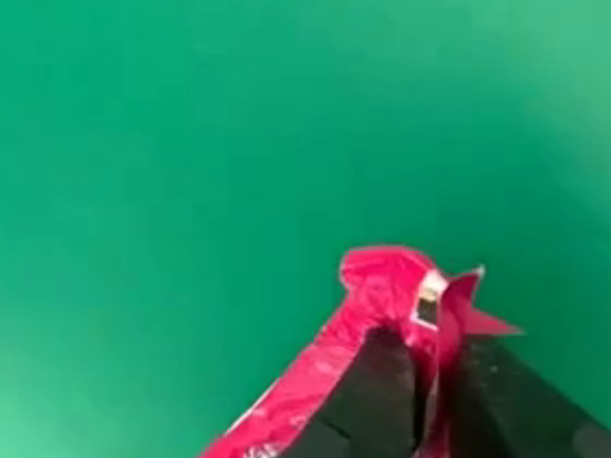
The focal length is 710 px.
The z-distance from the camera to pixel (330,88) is 131 millimetres.
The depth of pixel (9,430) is 156 millimetres.
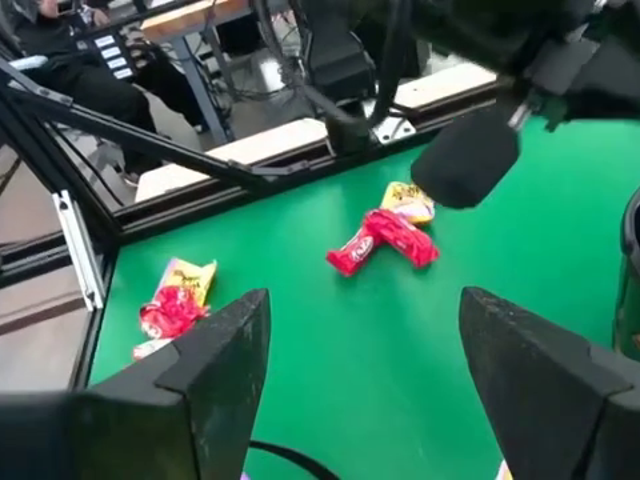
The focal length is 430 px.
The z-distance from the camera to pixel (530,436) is 76 millimetres.
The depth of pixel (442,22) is 212 millimetres.
